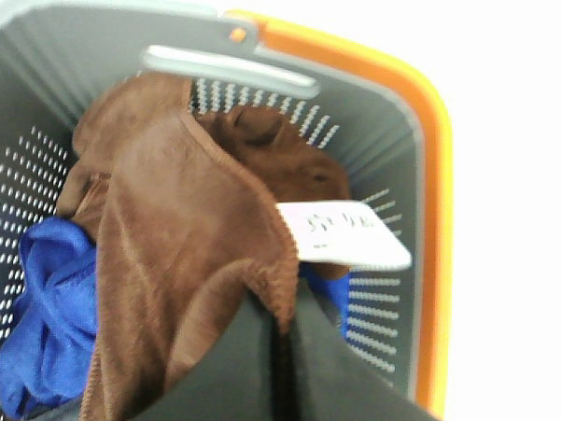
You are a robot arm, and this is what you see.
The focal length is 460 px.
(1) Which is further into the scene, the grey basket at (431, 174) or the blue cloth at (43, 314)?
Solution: the blue cloth
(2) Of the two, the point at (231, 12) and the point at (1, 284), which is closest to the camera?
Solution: the point at (231, 12)
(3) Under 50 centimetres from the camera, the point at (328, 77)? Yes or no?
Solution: yes
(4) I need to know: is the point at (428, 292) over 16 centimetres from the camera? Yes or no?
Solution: yes
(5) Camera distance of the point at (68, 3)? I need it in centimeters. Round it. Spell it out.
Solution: twenty-three centimetres
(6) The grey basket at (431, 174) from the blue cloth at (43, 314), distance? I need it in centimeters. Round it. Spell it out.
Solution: twenty-six centimetres
